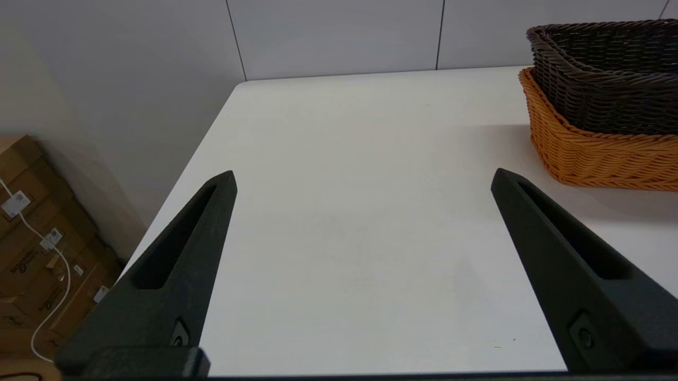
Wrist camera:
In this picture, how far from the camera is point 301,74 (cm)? 72.3 centimetres, roughly.
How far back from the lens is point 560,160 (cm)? Around 41.3 centimetres.
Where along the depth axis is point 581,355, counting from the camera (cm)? 7.9 centimetres from the camera.
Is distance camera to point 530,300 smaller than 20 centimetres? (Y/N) N.
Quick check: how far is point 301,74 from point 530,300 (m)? That's roughly 0.603 metres.
